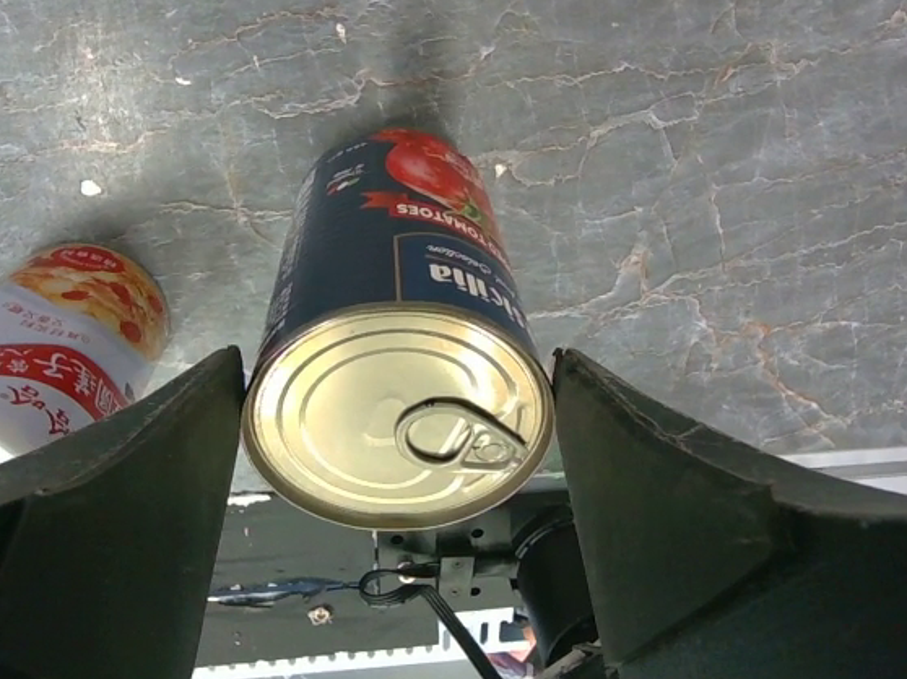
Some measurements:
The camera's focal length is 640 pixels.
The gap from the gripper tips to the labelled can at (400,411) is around 0.012 m.
